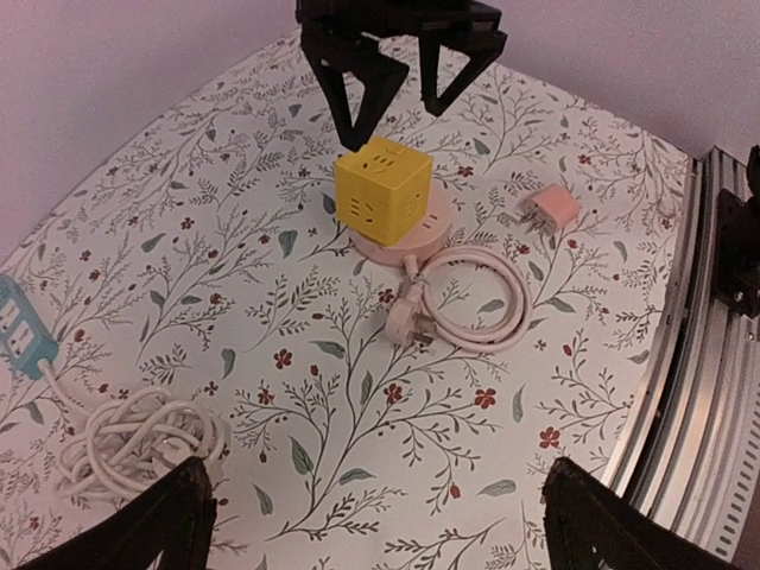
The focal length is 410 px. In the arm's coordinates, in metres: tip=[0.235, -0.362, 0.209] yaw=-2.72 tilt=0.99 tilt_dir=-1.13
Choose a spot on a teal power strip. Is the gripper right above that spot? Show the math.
Teal power strip: pixel (27, 343)
Spot straight below the gripper: (383, 498)
Offset right in the image ≈ -0.363 m
Offset up in the image ≈ 0.098 m
Image right, in the arm's axes = (cos(yaw), sin(yaw)) = (cos(-2.72), sin(-2.72)) = (-0.912, -0.409)
Image up, in the arm's axes = (-sin(yaw), cos(yaw)) = (0.409, -0.912)
Move = offset right × image right + offset up × image up = -0.363 × (-0.912, -0.409) + 0.098 × (0.409, -0.912) = (0.371, 0.059) m
Target = tip + move = (0.235, -0.362) + (0.371, 0.059) = (0.606, -0.303) m
Length of the move = √(0.371² + 0.059²) = 0.376 m
Lined up (within 0.02 m)? 0.376 ≥ 0.02, so no
